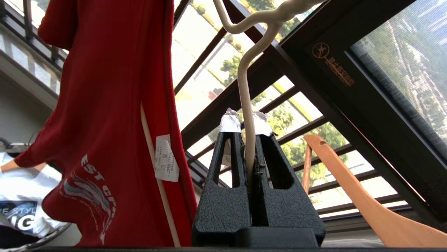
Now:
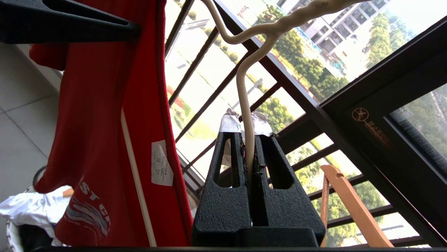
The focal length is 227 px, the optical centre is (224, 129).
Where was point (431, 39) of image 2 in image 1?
out of view
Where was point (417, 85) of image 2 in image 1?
[378, 9]
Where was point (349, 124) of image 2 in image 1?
[309, 63]
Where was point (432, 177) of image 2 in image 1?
[390, 113]
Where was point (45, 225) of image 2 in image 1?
out of view
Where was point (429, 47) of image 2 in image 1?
out of view
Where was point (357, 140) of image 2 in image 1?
[318, 81]
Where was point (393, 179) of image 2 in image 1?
[353, 119]
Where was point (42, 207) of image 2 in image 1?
out of view
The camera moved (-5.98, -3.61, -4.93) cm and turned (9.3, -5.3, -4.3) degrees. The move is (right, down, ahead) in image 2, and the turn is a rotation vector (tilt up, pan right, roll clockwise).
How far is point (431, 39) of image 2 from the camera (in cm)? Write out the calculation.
Match in image 1: out of view, so can't triangulate
Depth by eye: about 39.9 cm
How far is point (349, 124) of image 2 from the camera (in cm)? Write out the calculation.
Match in image 1: (309, 63)
Lens distortion: small
With the camera's turn undone = (309, 63) rotated by (-9.3, 5.3, 4.3) degrees = (334, 107)
Parallax in y = 107 - 124 = -17 px
Pixels from centre = 107 - 129 = -22 px
Depth = (focal length * move down - pixels from centre * move ahead) / parallax = (227 * (-3.61) - (-22) * (-4.93)) / (-17) = (-819.47 - 108.46) / (-17) = -927.93 / (-17) = 54.6 cm
